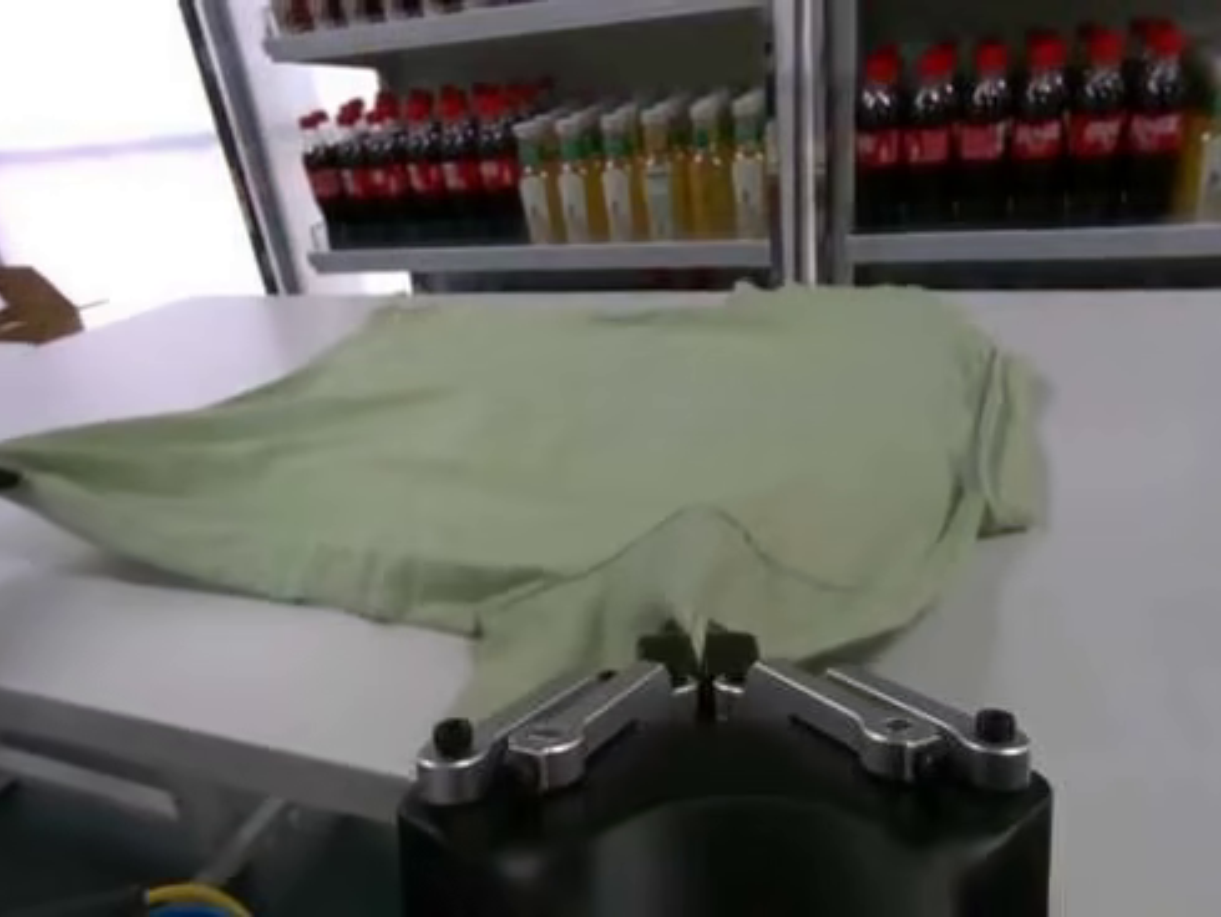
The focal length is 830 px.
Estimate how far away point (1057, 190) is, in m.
1.145
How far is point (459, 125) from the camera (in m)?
1.380
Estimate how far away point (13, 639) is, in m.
0.387
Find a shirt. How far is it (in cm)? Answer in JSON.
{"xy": [596, 434], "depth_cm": 52.6}
